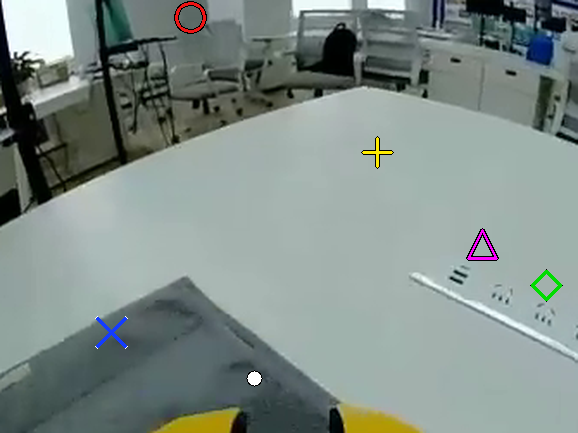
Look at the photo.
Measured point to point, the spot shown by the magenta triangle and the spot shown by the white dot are 0.249 metres apart.
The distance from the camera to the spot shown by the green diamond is 0.264 metres.
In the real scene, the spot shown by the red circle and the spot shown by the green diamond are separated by 4.923 metres, point to point.
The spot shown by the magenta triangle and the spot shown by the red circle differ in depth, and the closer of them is the spot shown by the magenta triangle.
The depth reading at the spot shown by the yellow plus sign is 0.516 metres.
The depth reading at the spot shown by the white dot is 0.211 metres.
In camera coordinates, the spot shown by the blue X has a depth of 0.245 metres.
